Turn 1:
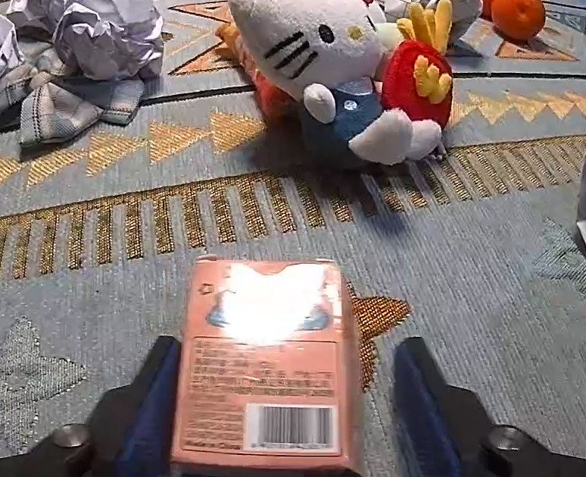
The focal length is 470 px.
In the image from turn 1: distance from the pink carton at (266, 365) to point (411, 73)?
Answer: 12.2 centimetres.
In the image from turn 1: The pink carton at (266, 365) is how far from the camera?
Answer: 10.6 centimetres.
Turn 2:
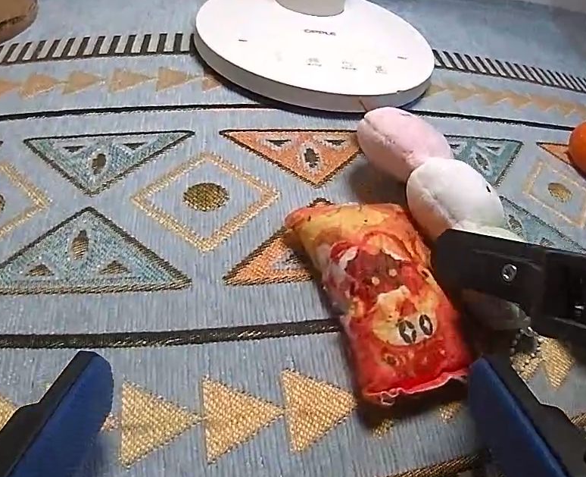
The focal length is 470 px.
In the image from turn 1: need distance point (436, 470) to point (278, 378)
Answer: 4.2 centimetres.
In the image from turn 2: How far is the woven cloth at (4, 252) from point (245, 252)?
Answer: 9.9 centimetres.
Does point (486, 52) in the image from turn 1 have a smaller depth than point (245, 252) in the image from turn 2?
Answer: No.
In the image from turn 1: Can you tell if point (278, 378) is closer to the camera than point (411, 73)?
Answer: Yes.
